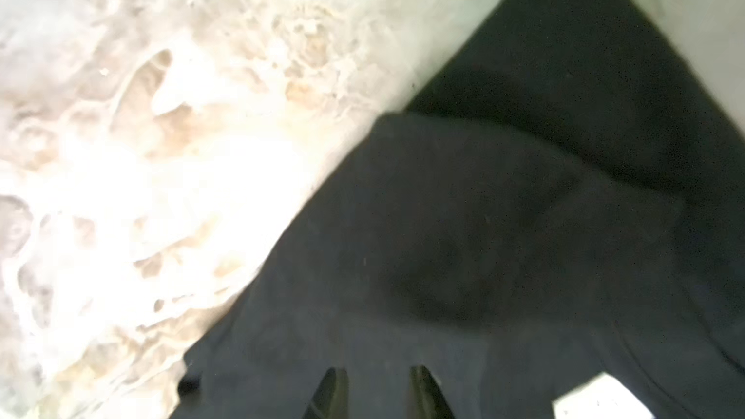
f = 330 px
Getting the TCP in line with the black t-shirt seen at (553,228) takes 5.7 cm right and 3.0 cm up.
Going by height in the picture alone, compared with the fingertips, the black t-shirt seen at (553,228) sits higher.
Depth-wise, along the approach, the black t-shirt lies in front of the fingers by 3.1 cm.
